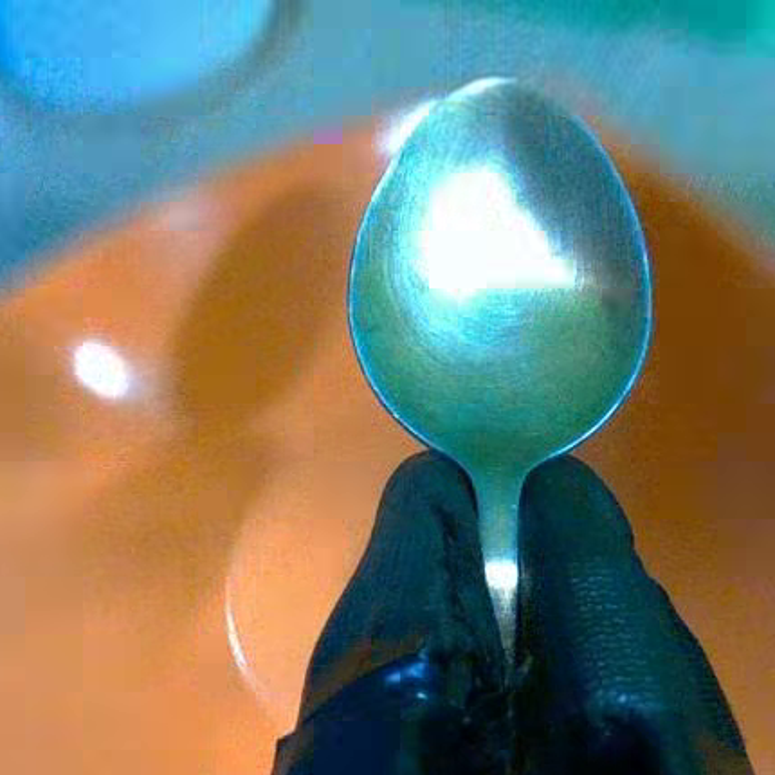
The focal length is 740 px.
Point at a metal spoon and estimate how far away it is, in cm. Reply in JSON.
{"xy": [498, 269], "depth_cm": 11.6}
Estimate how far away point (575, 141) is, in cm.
12.2
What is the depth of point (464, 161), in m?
0.118
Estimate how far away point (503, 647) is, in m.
0.071
